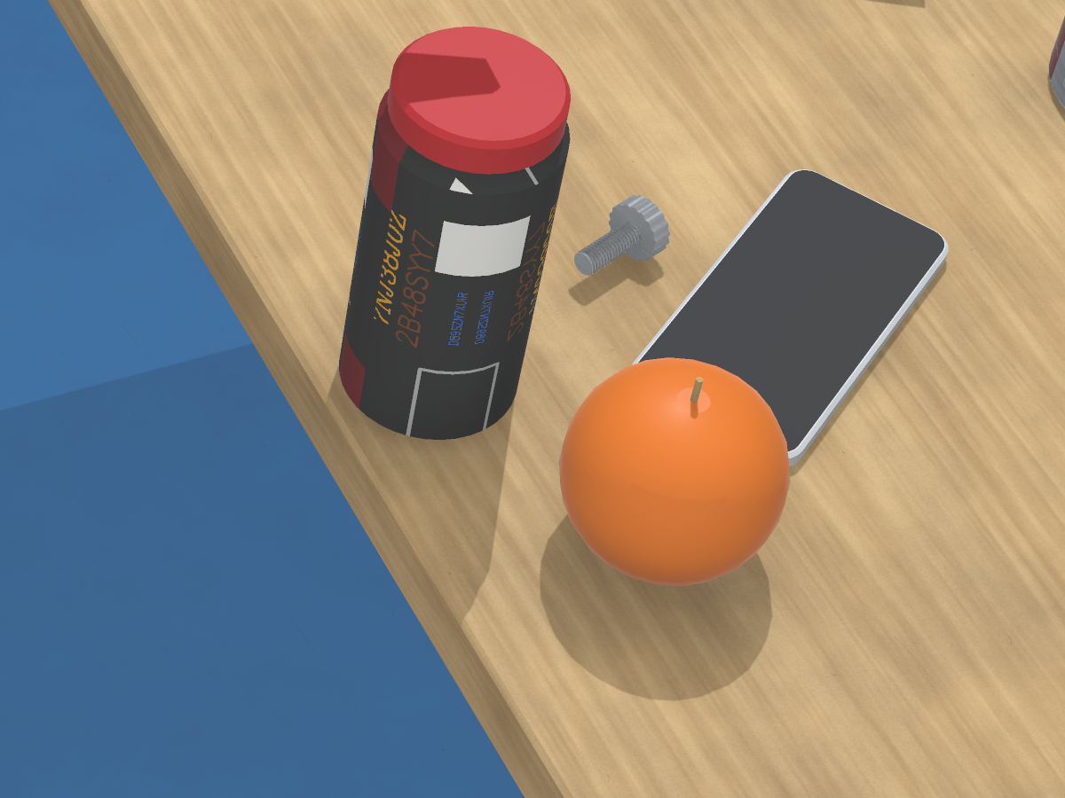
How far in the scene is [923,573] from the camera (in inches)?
45.66

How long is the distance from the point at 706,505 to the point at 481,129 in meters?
0.15

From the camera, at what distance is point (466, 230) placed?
108.4 centimetres

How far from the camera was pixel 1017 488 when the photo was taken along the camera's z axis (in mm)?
1195

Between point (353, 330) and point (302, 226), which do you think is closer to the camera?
point (353, 330)

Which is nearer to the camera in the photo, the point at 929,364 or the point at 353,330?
the point at 353,330

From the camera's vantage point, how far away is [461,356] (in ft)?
3.71

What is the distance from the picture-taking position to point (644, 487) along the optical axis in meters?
1.09

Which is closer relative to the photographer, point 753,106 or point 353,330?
point 353,330

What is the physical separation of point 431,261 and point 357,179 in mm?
165

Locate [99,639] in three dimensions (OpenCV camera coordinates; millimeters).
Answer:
(-286, 159, 2161)

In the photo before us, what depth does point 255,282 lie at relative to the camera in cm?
121.0

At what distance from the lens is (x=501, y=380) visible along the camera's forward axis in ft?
3.78

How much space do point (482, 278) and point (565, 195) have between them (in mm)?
169

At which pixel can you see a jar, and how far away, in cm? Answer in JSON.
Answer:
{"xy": [454, 231], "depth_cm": 108.5}

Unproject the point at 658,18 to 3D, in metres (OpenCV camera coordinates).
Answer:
(0.052, -0.157, 1.345)

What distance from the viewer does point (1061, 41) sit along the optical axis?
1.34 meters

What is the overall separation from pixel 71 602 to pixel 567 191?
0.99 meters
